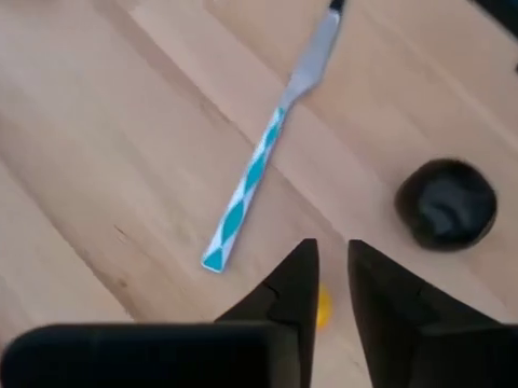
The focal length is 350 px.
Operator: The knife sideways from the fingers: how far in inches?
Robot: Probably 0.3 in left.
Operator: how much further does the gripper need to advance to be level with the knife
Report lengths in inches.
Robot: Approximately 6.7 in.
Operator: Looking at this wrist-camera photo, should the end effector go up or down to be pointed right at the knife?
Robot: Shift up, then it points at the knife.
